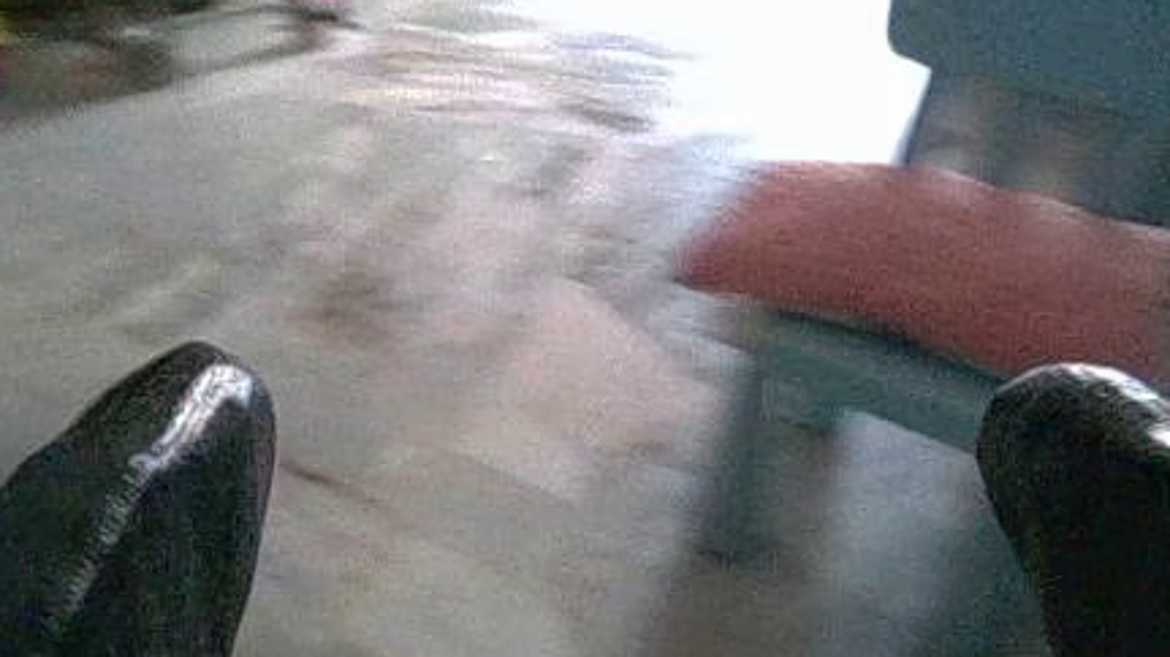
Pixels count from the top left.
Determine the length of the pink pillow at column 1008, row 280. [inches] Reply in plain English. The longest visible dimension of the pink pillow at column 1008, row 280 is 15.3in.
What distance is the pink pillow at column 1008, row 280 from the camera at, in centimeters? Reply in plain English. From the lens, the pink pillow at column 1008, row 280 is about 94.7cm away.
